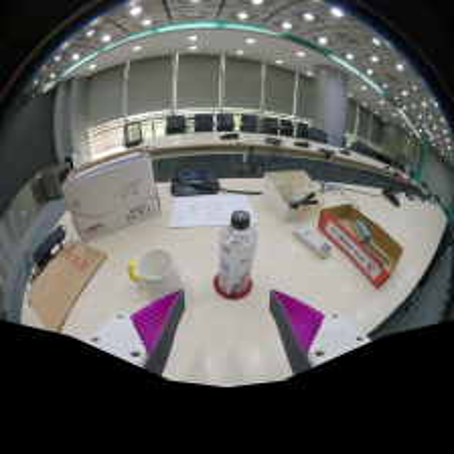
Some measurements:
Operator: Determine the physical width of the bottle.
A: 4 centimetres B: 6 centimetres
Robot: B: 6 centimetres
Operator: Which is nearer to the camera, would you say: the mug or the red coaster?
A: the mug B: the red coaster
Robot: A: the mug
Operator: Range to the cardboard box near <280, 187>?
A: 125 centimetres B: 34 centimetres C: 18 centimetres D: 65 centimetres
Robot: D: 65 centimetres
